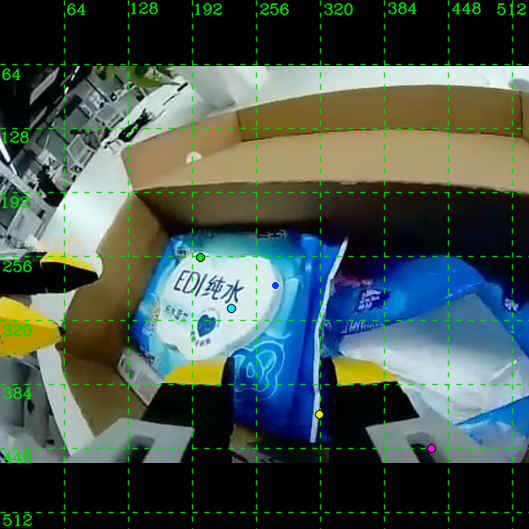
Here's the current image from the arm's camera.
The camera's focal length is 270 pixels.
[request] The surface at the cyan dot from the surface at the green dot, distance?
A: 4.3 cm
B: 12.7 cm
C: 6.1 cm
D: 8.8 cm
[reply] C: 6.1 cm
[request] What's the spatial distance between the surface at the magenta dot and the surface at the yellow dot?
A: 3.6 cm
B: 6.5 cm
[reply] B: 6.5 cm
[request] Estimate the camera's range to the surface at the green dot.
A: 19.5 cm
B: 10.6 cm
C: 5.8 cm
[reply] A: 19.5 cm
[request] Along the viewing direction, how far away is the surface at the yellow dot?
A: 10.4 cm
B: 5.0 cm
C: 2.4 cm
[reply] A: 10.4 cm
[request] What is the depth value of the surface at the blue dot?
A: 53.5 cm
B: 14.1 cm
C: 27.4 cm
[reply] B: 14.1 cm
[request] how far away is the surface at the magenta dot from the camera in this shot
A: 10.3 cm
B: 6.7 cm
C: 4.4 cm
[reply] C: 4.4 cm
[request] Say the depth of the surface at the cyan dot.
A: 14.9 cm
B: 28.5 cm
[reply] A: 14.9 cm
